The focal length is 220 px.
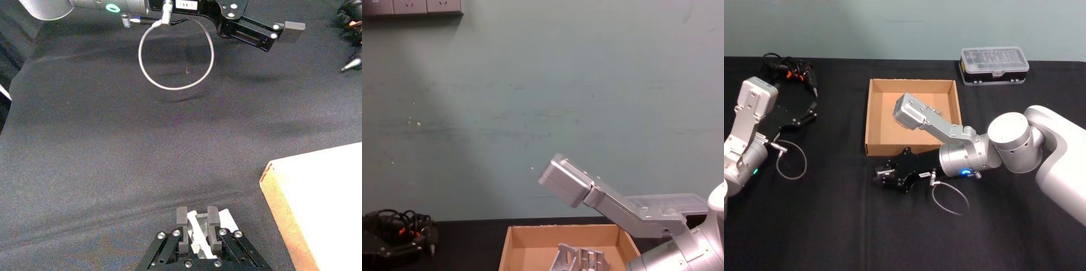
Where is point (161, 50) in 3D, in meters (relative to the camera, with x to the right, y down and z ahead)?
(-0.029, -0.132, 0.341)

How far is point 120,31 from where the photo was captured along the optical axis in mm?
379

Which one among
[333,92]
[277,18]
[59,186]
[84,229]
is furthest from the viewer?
[277,18]

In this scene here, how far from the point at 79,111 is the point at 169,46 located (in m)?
0.169

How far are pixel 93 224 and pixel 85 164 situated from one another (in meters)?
0.064

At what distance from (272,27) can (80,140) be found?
0.224m

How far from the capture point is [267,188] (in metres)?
0.194

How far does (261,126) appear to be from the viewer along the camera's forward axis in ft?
0.827

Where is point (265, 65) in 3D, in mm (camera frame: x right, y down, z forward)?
(119, -100, 313)

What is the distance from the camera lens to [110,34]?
0.371 metres

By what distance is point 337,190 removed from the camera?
0.168m

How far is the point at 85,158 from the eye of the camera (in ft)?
0.767

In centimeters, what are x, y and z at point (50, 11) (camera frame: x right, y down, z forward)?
(-13.6, -13.1, 23.1)

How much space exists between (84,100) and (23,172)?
109 mm

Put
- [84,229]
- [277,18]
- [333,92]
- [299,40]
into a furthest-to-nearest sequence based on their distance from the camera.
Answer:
[277,18], [299,40], [333,92], [84,229]

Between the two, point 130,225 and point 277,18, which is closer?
point 130,225

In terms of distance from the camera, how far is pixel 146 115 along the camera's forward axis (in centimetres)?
26.6

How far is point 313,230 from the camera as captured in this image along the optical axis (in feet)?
0.498

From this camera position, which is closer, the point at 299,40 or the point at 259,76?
the point at 259,76

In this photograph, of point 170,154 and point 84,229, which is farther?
point 170,154

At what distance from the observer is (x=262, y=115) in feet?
0.858

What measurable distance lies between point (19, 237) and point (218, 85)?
265 millimetres

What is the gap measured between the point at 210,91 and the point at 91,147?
15.9 cm
